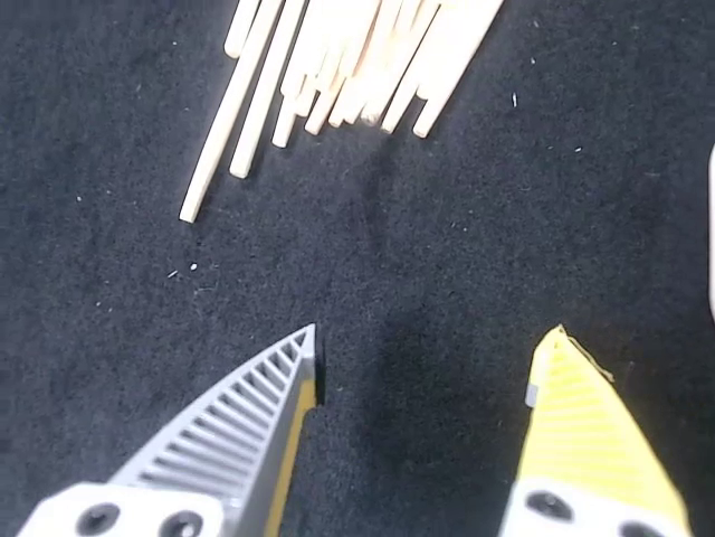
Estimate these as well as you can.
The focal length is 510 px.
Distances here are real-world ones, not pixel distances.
<question>how far the point at x=400, y=169 from the point at x=56, y=352
Answer in a sentence.</question>
<answer>Measured in 3D, the distance from the point at x=400, y=169 to the point at x=56, y=352 is 122 mm.</answer>
<question>how far the point at x=615, y=257 from the point at x=256, y=519
Answer in a sentence.</question>
<answer>Measured in 3D, the distance from the point at x=615, y=257 to the point at x=256, y=519 is 114 mm.</answer>
<question>how far the point at x=359, y=86 from the point at x=356, y=181
Answer in a sentence.</question>
<answer>Measured in 3D, the distance from the point at x=359, y=86 to the point at x=356, y=181 is 29 mm.</answer>
<question>please estimate depth for the point at x=56, y=352
Answer in a sentence.</question>
<answer>From the look of it, the point at x=56, y=352 is 162 mm from the camera.</answer>
